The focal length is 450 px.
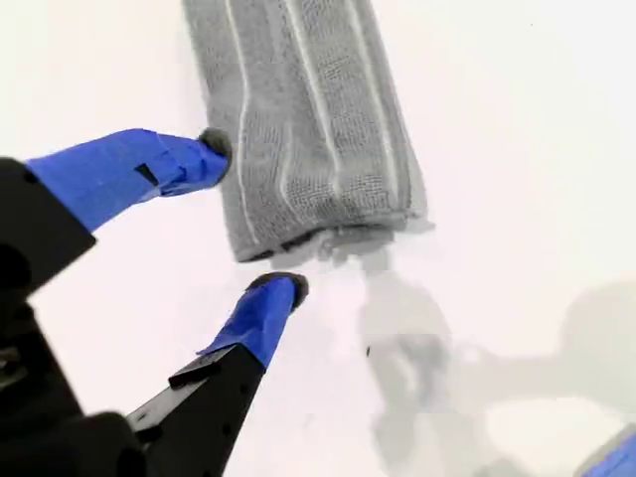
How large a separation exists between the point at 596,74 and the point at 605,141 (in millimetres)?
24

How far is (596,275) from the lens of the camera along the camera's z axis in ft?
0.549

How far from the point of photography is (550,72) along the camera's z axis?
169mm

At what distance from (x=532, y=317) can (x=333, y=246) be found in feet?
0.288

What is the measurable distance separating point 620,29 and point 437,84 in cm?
6.6

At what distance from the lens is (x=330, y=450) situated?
20.7 cm

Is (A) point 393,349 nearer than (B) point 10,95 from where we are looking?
Yes

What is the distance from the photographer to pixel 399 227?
200 mm

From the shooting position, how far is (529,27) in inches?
6.64

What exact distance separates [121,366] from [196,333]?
5.8cm

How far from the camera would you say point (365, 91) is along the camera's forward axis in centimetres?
18.8

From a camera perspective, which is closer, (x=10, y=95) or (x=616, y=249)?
(x=616, y=249)

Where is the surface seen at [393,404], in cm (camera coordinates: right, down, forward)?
(3.1, 7.3, 19.6)

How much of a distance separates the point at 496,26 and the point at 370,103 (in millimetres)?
55

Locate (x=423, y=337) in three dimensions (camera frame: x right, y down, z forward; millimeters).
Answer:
(44, 43, 193)

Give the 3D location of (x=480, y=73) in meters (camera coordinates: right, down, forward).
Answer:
(0.064, -0.066, 0.181)

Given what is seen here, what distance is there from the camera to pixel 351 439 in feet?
0.666

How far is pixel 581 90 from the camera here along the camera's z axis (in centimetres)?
16.5

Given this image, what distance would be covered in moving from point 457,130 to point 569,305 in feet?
0.268

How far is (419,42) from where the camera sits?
0.190m

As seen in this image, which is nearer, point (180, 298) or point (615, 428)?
point (615, 428)
